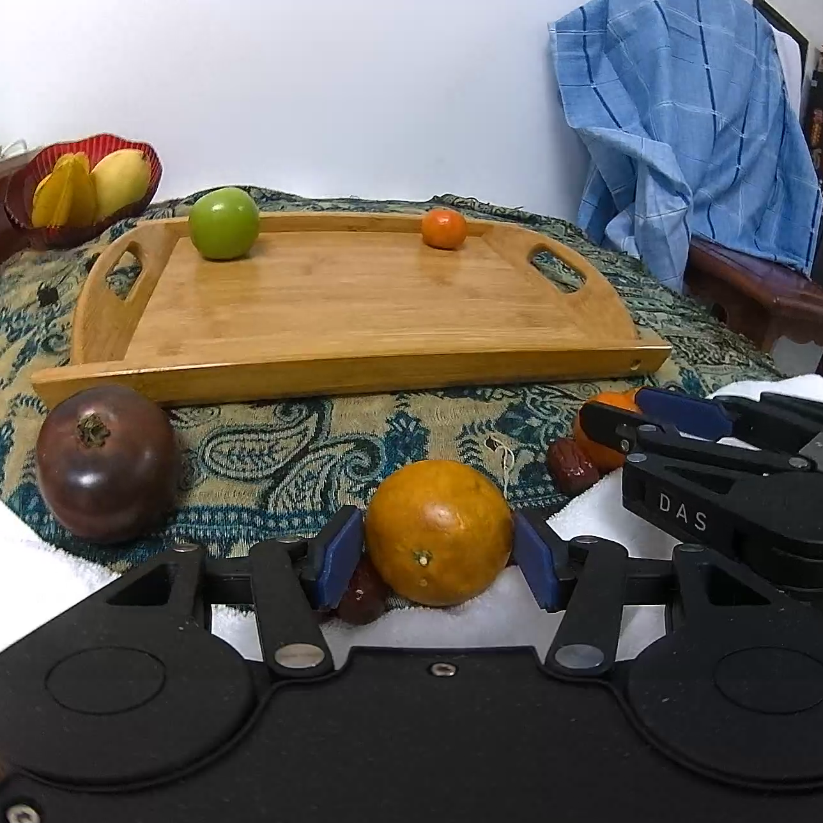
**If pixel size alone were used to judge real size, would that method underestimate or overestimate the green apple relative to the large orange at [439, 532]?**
underestimate

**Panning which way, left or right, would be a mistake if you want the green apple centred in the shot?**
right

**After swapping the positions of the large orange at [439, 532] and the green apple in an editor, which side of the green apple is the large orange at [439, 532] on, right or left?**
left

